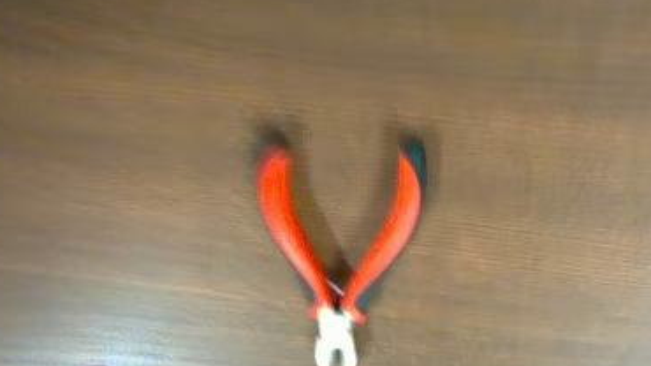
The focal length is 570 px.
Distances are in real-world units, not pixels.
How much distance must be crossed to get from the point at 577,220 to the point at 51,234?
0.241m

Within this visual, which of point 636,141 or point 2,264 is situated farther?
point 2,264

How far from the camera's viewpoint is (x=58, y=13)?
274 millimetres

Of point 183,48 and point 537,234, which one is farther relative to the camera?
point 183,48

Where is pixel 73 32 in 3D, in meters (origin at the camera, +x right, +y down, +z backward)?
(-0.112, -0.067, -0.274)

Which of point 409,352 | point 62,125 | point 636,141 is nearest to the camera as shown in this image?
point 636,141

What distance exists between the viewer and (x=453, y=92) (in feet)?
0.801

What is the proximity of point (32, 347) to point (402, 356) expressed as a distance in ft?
0.580

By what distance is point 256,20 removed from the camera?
25.8 cm

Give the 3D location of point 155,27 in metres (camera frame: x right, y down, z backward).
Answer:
(-0.074, -0.069, -0.266)

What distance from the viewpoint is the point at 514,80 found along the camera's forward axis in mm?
239

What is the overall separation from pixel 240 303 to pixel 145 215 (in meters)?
0.059

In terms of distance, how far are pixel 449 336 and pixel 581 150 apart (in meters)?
0.101

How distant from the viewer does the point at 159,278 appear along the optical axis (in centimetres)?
27.6

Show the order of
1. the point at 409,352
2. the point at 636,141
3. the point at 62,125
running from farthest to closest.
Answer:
1. the point at 62,125
2. the point at 409,352
3. the point at 636,141

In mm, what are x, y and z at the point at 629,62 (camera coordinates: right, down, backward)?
(129, -52, -229)

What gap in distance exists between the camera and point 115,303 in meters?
0.280

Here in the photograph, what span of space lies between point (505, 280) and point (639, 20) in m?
0.126

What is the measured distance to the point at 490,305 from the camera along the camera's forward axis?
0.813 feet

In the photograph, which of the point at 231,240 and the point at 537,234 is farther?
the point at 231,240

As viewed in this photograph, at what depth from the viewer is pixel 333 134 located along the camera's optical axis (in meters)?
0.255

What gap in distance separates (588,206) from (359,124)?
0.350 ft

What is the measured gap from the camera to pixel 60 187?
0.921 feet
